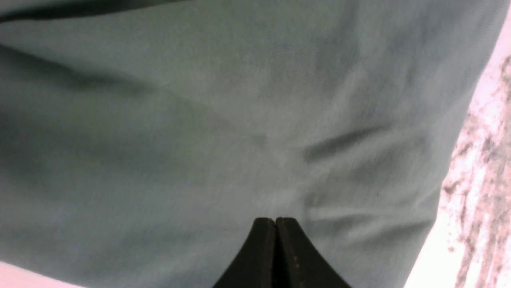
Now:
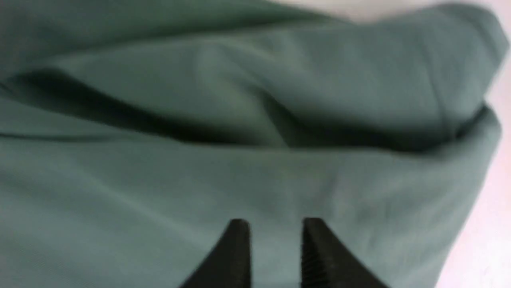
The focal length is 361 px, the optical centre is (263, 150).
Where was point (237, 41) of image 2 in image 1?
out of view
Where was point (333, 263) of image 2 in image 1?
on the gripper
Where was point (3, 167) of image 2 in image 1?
out of view
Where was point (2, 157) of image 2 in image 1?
out of view
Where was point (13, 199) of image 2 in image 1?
out of view
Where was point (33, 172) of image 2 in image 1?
out of view
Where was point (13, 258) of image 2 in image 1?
out of view
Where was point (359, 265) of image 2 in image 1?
on the gripper
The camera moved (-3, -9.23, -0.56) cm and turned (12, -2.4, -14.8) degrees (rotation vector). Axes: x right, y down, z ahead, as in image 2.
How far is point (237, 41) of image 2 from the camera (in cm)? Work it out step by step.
In image 1: out of view, so can't triangulate
Depth ≈ 20.2 cm
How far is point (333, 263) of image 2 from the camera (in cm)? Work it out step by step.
In image 1: it moves with the camera, so can't triangulate
Depth ≈ 8.5 cm
